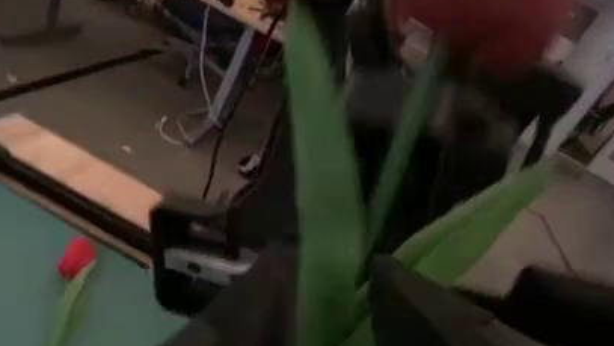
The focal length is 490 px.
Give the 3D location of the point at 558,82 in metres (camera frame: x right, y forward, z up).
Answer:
(0.100, 0.200, 0.036)

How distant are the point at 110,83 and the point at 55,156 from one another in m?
2.370

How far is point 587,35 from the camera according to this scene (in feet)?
16.184

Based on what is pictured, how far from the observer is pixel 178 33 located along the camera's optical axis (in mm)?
3790

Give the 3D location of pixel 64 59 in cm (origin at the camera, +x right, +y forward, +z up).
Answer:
(-142.3, 281.4, 66.1)

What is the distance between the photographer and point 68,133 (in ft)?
7.334

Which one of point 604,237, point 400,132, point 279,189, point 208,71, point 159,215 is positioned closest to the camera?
point 400,132

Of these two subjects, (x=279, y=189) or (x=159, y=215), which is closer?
(x=159, y=215)

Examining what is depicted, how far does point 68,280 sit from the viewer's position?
49.1 cm

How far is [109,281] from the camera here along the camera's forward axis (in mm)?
511

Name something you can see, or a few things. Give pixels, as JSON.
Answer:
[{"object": "leaves", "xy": [319, 266]}]

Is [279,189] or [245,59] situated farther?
[245,59]

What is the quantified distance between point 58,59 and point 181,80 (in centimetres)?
77.4

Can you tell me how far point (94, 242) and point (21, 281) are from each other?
0.086 meters

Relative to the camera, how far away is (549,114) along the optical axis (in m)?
0.210

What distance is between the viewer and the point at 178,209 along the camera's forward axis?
0.624 feet

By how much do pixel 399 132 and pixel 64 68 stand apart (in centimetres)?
298.4

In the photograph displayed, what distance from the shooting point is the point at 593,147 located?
5.173 metres
